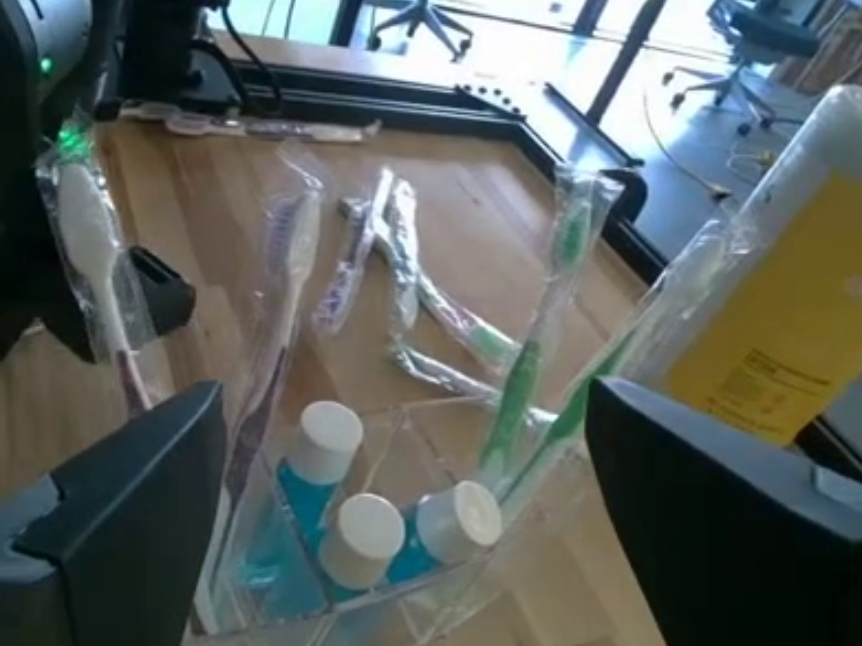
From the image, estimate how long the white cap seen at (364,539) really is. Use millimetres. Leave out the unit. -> 30
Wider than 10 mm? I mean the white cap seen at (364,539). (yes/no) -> Yes
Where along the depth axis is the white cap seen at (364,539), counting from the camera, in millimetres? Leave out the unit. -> 217
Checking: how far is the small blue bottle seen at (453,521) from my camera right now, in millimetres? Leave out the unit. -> 238
